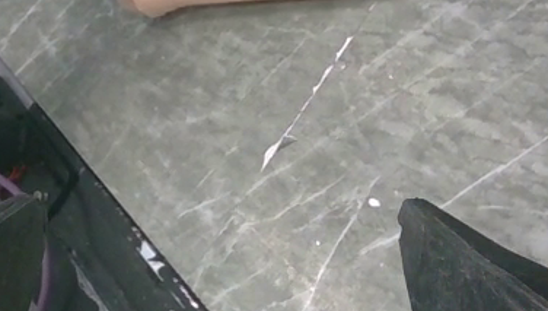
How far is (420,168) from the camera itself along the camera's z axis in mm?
387

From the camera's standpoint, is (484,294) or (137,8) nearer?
(484,294)

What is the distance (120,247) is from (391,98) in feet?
0.82

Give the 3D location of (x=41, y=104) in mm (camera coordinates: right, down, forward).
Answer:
(-230, -50, 612)

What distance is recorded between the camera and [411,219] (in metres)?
0.14

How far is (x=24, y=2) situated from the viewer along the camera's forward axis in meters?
0.67

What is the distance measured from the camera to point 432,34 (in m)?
0.40

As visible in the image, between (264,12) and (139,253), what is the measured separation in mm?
211

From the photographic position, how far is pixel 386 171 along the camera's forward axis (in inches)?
15.69

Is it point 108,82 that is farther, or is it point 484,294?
point 108,82

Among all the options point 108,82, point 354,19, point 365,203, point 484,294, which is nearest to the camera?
point 484,294

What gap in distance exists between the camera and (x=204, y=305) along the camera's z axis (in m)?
0.45

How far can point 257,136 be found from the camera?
459 mm

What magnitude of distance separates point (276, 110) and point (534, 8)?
0.18 m

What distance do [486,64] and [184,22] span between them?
0.841 feet

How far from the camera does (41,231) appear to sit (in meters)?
0.15

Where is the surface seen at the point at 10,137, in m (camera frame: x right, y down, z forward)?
(-0.246, -0.016, 0.578)

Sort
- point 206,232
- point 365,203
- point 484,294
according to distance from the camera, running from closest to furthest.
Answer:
point 484,294
point 365,203
point 206,232

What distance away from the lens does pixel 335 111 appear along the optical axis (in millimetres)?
428

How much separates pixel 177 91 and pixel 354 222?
0.20 meters

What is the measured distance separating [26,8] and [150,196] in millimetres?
305

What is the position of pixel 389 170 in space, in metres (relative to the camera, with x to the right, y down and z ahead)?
(0.071, 0.009, 0.398)

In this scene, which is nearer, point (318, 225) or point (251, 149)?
point (318, 225)
